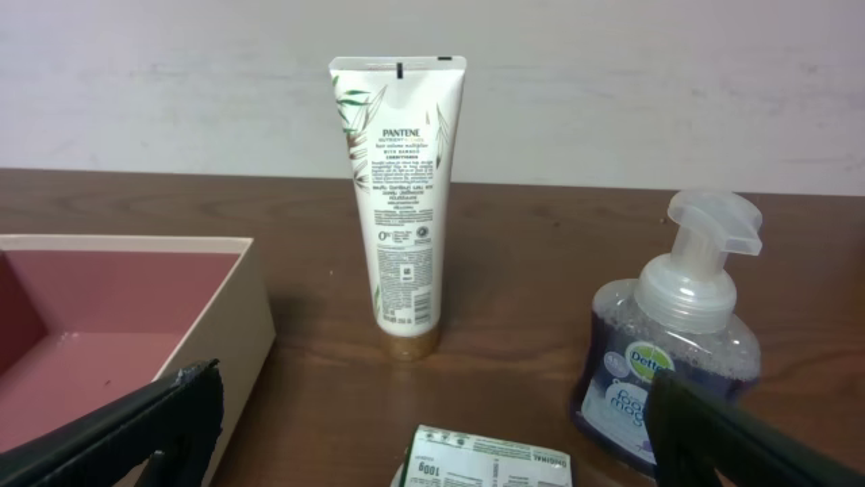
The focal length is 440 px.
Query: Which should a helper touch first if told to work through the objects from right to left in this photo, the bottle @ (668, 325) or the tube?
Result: the bottle
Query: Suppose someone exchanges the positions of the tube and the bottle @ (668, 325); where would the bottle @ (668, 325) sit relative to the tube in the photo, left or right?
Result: left
